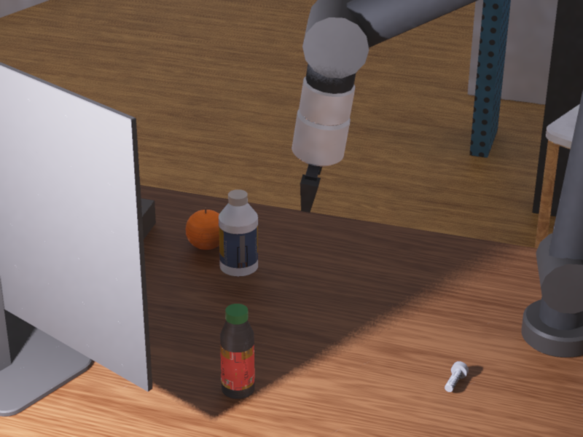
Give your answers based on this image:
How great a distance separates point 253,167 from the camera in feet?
12.62

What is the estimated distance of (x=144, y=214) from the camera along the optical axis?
6.817ft

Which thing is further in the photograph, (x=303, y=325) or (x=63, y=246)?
(x=303, y=325)

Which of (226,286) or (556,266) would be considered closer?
(556,266)

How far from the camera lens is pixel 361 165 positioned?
12.663ft

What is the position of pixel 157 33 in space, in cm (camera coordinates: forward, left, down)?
(474.3, 50.1, -69.2)

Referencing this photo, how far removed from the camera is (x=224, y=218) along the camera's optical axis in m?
1.96

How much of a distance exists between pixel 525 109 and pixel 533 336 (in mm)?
2474

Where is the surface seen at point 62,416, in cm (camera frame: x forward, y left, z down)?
(170.2, 30.8, 26.6)

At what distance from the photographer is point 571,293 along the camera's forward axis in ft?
5.82

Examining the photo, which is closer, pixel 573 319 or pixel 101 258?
pixel 101 258

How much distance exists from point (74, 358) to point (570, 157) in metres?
0.74

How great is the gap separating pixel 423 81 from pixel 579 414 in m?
2.78

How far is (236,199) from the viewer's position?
1947 mm

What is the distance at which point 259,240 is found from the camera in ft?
6.86

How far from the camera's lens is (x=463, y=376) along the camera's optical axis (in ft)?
5.82

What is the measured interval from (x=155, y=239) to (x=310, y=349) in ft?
1.29

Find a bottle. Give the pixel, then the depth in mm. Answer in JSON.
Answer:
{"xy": [237, 353], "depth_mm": 1697}
